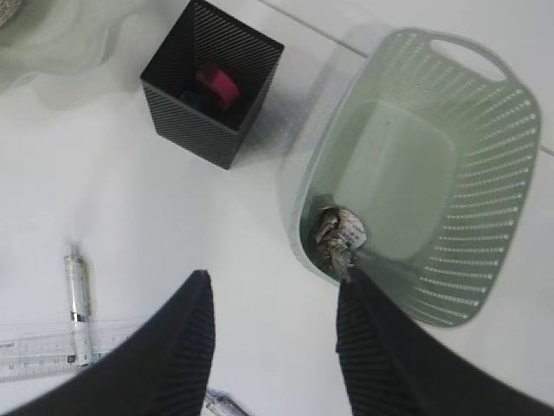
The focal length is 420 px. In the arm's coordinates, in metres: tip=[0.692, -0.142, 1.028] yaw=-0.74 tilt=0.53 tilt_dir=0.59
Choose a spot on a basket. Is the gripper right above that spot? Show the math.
Basket: at (428, 147)
Spot straight below the gripper: (229, 245)
Gap right in the picture ≈ 0.192 m
Gap up in the picture ≈ 0.090 m
Picture right, in the arm's axes = (cos(yaw), sin(yaw)) = (cos(-0.74), sin(-0.74)) = (0.738, -0.674)
Picture up, in the arm's axes = (-sin(yaw), cos(yaw)) = (0.674, 0.738)
Move = gap right × picture right + gap up × picture up = 0.192 × (0.738, -0.674) + 0.090 × (0.674, 0.738) = (0.202, -0.063) m
New position = tip + move = (0.692, -0.142) + (0.202, -0.063) = (0.894, -0.205) m
Length of the move = √(0.202² + (-0.063)²) = 0.212 m
Lined up (within 0.02 m)? 0.212 ≥ 0.02, so no
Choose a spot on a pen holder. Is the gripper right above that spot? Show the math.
Pen holder: at (206, 36)
Spot straight below the gripper: (229, 245)
Gap right in the picture ≈ -0.019 m
Gap up in the picture ≈ 0.157 m
Picture right, in the arm's axes = (cos(yaw), sin(yaw)) = (cos(-0.74), sin(-0.74)) = (0.738, -0.674)
Picture up, in the arm's axes = (-sin(yaw), cos(yaw)) = (0.674, 0.738)
Move = gap right × picture right + gap up × picture up = -0.019 × (0.738, -0.674) + 0.157 × (0.674, 0.738) = (0.092, 0.129) m
New position = tip + move = (0.692, -0.142) + (0.092, 0.129) = (0.784, -0.013) m
Length of the move = √(0.092² + 0.129²) = 0.158 m
Lined up (within 0.02 m)? 0.158 ≥ 0.02, so no
